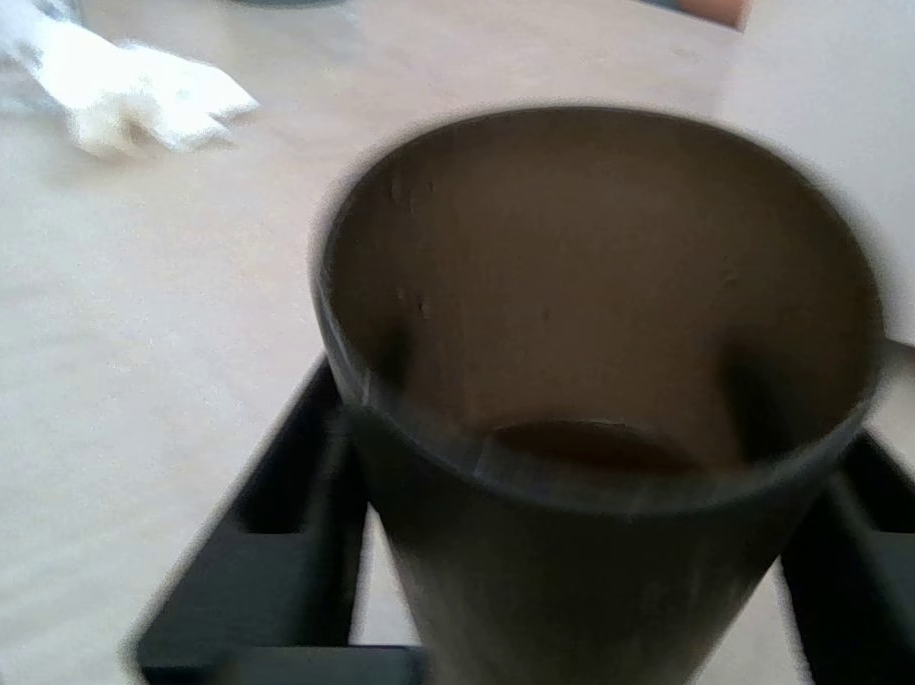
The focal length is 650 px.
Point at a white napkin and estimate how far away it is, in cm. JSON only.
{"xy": [122, 88], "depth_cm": 34.6}
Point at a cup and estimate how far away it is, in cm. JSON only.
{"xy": [594, 283], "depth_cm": 14.6}
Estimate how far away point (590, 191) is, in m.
0.136
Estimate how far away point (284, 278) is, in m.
0.280
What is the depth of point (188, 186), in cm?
33.4
